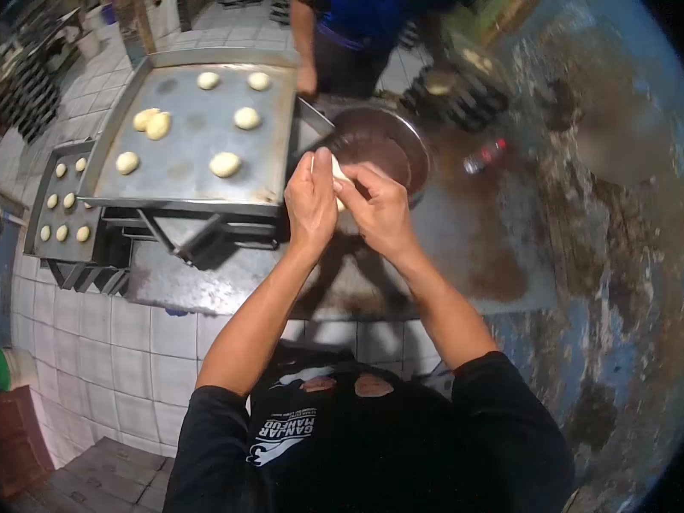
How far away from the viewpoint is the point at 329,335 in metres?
1.425

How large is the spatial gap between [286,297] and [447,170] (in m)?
0.910

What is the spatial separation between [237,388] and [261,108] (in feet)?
1.817

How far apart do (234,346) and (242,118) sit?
1.507 feet

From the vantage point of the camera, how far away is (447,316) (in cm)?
33.8

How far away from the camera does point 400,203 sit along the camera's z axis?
305 millimetres

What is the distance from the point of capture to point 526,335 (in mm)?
1239

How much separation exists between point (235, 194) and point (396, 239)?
32.5 centimetres

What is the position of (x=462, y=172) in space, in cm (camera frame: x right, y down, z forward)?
(51.5, -35.2, 99.3)

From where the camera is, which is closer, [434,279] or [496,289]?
[434,279]

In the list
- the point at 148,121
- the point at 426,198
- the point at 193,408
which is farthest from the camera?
the point at 426,198

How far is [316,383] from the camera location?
36.6 cm

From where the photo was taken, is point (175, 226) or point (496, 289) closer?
point (175, 226)

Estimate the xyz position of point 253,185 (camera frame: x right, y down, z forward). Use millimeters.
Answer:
(-171, -140, 478)

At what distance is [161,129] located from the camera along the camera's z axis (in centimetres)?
43.0

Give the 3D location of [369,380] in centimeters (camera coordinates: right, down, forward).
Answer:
(4.4, 19.0, 37.0)

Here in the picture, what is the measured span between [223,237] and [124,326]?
1.128 metres

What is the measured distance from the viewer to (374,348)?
58.16 inches

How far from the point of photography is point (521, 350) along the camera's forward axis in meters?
1.264

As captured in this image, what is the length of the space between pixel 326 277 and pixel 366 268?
119 millimetres

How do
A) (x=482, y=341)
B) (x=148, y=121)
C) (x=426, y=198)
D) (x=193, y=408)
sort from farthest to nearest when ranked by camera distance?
(x=426, y=198) → (x=148, y=121) → (x=482, y=341) → (x=193, y=408)

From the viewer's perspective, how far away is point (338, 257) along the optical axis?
2.440 ft

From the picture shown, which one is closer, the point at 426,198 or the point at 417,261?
the point at 417,261
